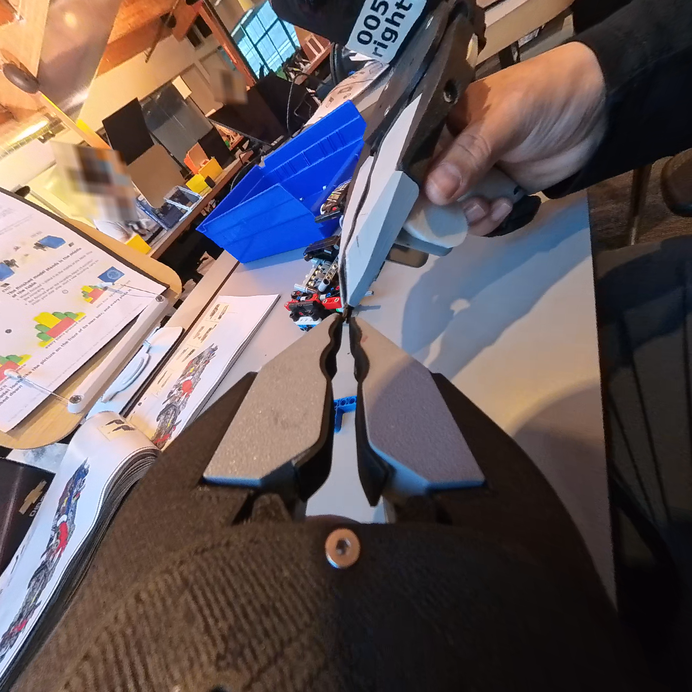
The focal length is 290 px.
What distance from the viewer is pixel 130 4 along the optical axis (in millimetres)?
4708

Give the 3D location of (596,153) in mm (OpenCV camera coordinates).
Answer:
(143, -110, 166)

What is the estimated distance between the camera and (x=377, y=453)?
0.07 m

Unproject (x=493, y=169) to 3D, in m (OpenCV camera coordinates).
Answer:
(0.092, -0.110, 0.181)

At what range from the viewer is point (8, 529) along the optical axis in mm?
398

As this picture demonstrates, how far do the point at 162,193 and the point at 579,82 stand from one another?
7.104ft

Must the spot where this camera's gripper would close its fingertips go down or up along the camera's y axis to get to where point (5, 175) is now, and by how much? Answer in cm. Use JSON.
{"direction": "up", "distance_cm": 252.2}

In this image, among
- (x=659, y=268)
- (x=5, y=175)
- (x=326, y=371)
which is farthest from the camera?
(x=5, y=175)

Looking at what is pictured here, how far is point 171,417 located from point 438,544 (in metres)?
0.40

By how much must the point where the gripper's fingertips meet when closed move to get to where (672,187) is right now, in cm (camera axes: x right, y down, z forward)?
(24.6, -10.4, 6.6)

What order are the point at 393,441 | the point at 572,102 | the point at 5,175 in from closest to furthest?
1. the point at 393,441
2. the point at 572,102
3. the point at 5,175

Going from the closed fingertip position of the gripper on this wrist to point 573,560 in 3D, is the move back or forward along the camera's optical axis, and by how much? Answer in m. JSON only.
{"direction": "back", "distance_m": 0.100}

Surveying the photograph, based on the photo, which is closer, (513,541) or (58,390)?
(513,541)

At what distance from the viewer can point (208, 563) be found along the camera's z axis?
4.8 centimetres

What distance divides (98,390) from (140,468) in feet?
0.64

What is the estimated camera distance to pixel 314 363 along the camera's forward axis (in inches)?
3.91

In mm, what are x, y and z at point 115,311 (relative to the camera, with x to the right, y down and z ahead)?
(-374, -56, 471)

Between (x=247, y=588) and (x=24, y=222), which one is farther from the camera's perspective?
(x=24, y=222)

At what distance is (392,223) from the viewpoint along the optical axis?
0.14m

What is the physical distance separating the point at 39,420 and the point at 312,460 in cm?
51.7

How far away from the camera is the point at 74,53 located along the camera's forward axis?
4177 mm

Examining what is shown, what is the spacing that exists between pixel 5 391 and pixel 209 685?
1.812ft

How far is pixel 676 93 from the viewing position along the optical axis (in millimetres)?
147

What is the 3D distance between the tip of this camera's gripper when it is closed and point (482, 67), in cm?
55.1

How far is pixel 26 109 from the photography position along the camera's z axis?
15.095 ft

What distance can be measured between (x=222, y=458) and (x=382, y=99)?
0.22 m

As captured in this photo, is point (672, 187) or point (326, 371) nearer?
point (326, 371)
